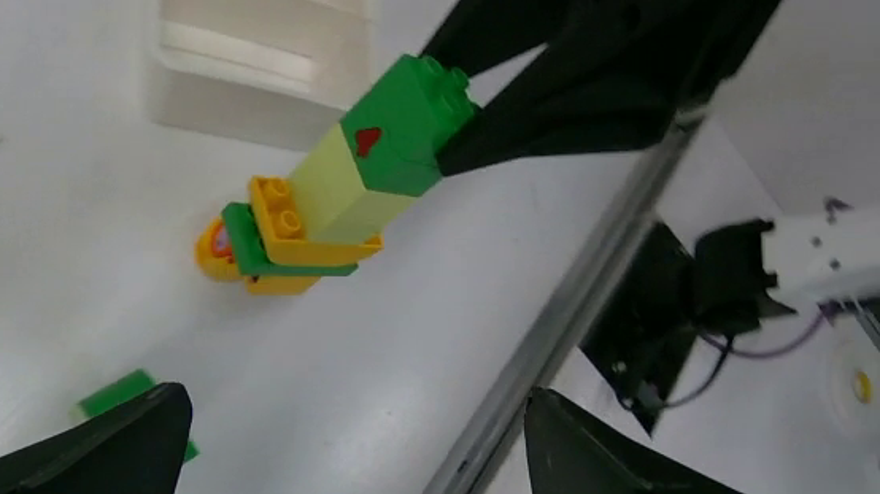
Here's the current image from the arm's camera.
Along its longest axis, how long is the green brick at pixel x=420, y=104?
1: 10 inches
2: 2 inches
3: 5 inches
2
